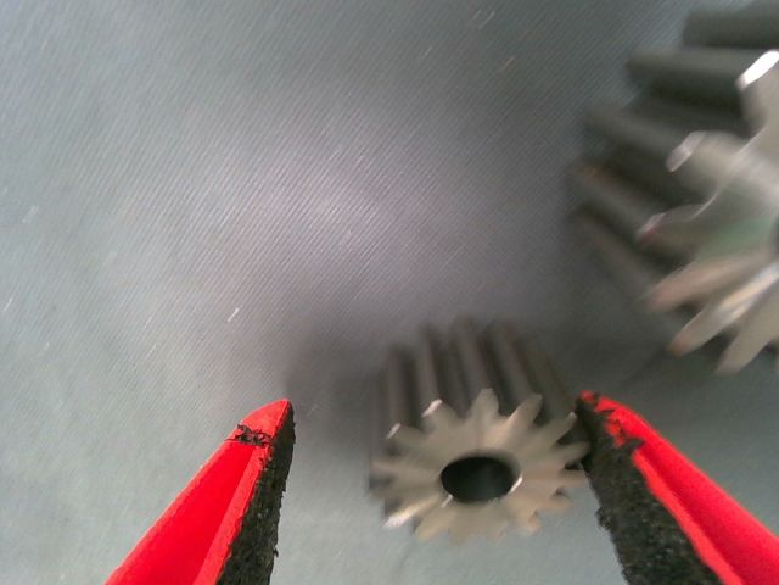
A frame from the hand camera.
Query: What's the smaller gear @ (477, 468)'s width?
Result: 3.7 centimetres or so.
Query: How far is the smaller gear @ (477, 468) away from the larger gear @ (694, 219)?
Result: Around 6.2 centimetres.
